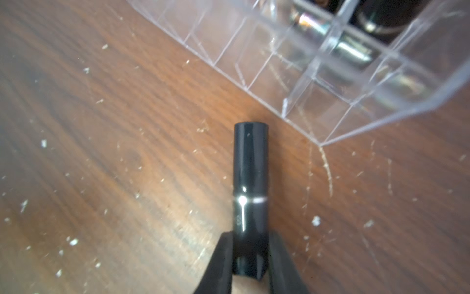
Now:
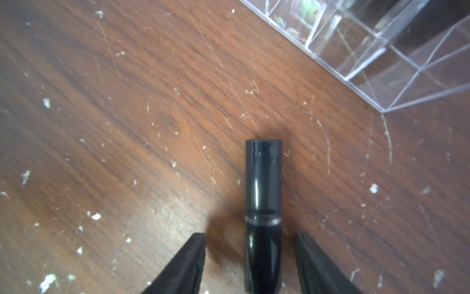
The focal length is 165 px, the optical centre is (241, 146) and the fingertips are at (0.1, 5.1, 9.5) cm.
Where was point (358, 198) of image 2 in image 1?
[301, 230]
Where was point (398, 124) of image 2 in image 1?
[337, 156]
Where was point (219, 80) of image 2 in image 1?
[176, 120]
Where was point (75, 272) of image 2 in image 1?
[54, 292]
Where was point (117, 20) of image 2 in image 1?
[98, 75]
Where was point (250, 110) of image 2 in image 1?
[201, 146]
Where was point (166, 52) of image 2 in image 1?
[135, 98]
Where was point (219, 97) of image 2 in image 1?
[175, 135]
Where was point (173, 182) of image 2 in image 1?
[136, 212]
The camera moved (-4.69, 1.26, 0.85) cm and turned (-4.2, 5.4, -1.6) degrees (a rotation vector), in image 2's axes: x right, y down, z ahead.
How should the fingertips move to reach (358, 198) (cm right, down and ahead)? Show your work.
Match in image 1: (301, 230)
Lens distortion: small
Corrected for the turn = (301, 230) rotated by (4.2, -5.4, 1.6) degrees = (280, 215)
Disparity in x = 280 − 358 = -78 px
Pixels from centre = 280 − 241 = 39 px
Depth = (focal length × move right − pixels from centre × move ahead) ÷ disparity = (165 × (-4.69) − 39 × 0.85) ÷ (-78) = (-773.85 − 33.15) ÷ (-78) = -807 ÷ (-78) = 10.3 cm
Right of the camera ≈ 7.3 cm
Down from the camera ≈ 3.0 cm
From the fingertips = (right, down, depth) − fingertips = (7.3, 3.0, 10.3) − (0.1, 5.1, 9.5) = (7.2, -2.1, 0.8) cm
Between the fingers? no
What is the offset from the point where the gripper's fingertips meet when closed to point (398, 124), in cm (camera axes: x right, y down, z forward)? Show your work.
Match in image 1: (337, 156)
Lens distortion: small
Corrected for the turn = (337, 156) rotated by (4.2, -5.4, 1.6) degrees = (317, 146)
Disparity in x = 317 − 398 = -81 px
Pixels from centre = 317 − 241 = 76 px
Depth = (focal length × move right − pixels from centre × move ahead) ÷ disparity = (165 × (-4.69) − 76 × 0.85) ÷ (-81) = (-773.85 − 64.6) ÷ (-81) = -838.45 ÷ (-81) = 10.4 cm
Right of the camera = (x − centre x) × depth ÷ focal length = (398 − 241) × 10.4 ÷ 165 = 9.9 cm
Down from the camera = (y − centre y) × depth ÷ focal length = (124 − 146) × 10.4 ÷ 165 = -1.4 cm
From the fingertips = (right, down, depth) − fingertips = (9.9, -1.4, 10.4) − (0.1, 5.1, 9.5) = (9.8, -6.5, 0.9) cm
Between the fingers? no
